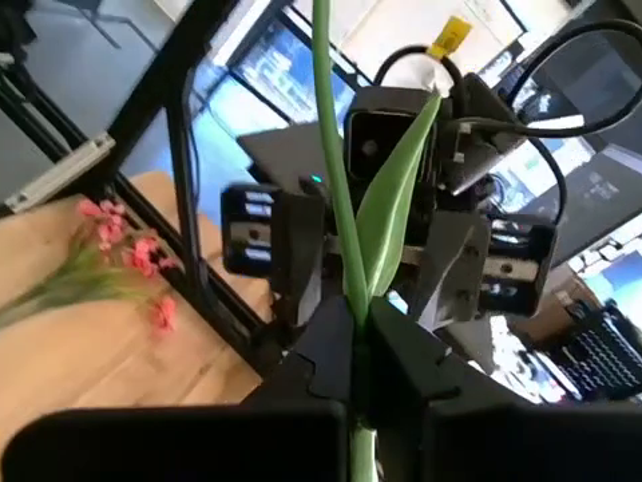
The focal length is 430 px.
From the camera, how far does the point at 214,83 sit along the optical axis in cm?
314.1

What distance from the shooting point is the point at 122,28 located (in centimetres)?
294.3

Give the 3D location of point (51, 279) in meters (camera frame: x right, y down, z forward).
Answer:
(-0.328, 0.047, 0.527)

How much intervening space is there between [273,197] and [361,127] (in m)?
0.060

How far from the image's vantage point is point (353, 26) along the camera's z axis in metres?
2.754

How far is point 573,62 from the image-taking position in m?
2.819

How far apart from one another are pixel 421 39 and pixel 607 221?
7.535ft

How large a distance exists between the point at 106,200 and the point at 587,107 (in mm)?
3157

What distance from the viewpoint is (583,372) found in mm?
2099

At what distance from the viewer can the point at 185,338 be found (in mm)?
619

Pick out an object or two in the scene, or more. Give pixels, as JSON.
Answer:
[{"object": "long leaf", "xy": [395, 174]}]

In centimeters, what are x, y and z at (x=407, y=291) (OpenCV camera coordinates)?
(4.6, 2.7, 23.3)

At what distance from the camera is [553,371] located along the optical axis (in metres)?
2.167

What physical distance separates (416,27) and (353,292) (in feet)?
9.914

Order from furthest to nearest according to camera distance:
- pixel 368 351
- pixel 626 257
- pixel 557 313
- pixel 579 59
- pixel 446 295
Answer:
pixel 626 257, pixel 579 59, pixel 557 313, pixel 446 295, pixel 368 351

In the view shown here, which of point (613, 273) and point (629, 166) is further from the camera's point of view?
point (613, 273)

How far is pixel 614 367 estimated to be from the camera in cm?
201.9

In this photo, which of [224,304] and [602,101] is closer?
[224,304]
